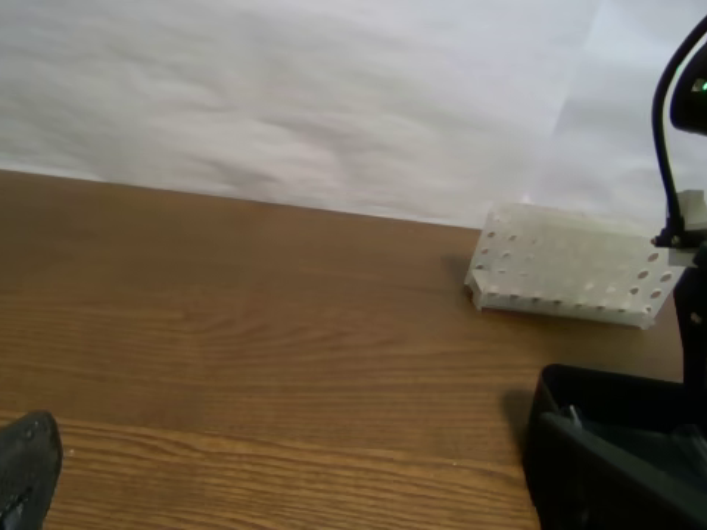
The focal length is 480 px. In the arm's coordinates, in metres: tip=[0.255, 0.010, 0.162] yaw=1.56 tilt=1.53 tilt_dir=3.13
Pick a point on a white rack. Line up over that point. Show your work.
White rack: at (572, 265)
Spot straight below the gripper: below the picture
Error right in the picture: about 0.263 m
Error up in the picture: about 0.346 m
Picture right, in the arm's axes = (cos(yaw), sin(yaw)) = (cos(1.56), sin(1.56)) = (0.011, 1.000)
Picture up, in the arm's axes = (-sin(yaw), cos(yaw)) = (-1.000, 0.011)
Move = error right * picture right + error up * picture up = 0.263 * (0.011, 1.000) + 0.346 * (-1.000, 0.011) = (-0.343, 0.267) m
Goal = tip + move = (0.255, 0.010) + (-0.343, 0.267) = (-0.088, 0.277) m
Length of the move = sqrt((-0.343)^2 + 0.267^2) = 0.435 m
Lined up before the move (within 0.02 m)? 0.435 >= 0.02, so no
